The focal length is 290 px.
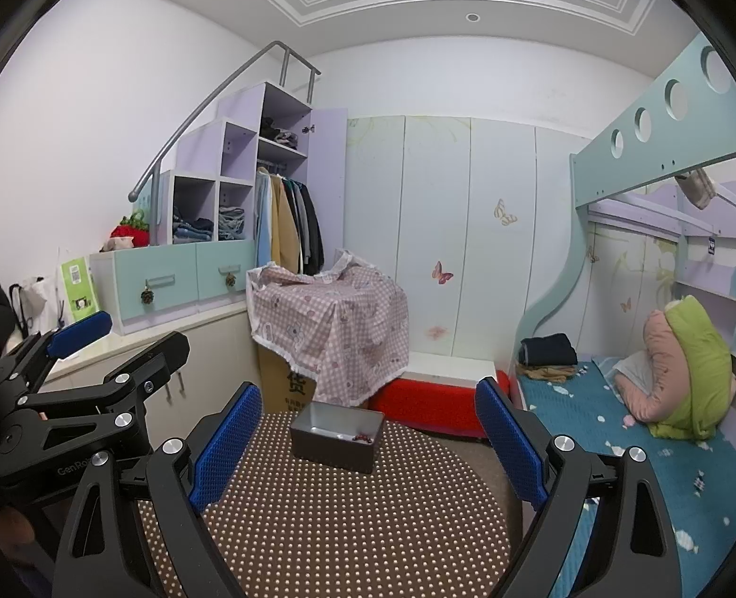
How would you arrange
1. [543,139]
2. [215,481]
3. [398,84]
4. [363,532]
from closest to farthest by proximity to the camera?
1. [215,481]
2. [363,532]
3. [543,139]
4. [398,84]

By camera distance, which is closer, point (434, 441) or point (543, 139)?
point (434, 441)

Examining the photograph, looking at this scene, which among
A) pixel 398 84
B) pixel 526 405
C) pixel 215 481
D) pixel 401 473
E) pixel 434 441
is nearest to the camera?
pixel 215 481

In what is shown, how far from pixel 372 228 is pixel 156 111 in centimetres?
147.2

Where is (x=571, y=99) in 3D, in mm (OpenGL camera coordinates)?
(1305, 1292, -1185)

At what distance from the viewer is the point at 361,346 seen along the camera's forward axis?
128.9cm

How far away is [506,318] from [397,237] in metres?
0.82

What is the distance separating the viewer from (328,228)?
180.4 centimetres

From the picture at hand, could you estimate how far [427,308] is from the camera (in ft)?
5.78

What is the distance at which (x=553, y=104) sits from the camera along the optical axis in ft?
4.09

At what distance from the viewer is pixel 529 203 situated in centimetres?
143.7

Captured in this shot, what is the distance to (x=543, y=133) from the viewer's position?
1.31m

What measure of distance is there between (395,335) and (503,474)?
96.8cm

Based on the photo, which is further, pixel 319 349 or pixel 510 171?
pixel 510 171

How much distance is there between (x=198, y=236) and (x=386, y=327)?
39.02 inches

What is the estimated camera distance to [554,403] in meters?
1.06

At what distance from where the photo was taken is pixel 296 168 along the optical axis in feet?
5.82

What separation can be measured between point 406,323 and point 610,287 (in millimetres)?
1309

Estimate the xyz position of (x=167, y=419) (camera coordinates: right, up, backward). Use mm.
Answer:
(-739, -439, -821)

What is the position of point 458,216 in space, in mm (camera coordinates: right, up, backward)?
(527, 482, -1601)

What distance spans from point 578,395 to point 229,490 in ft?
4.84

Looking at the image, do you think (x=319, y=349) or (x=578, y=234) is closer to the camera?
(x=319, y=349)

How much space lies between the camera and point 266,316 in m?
1.23
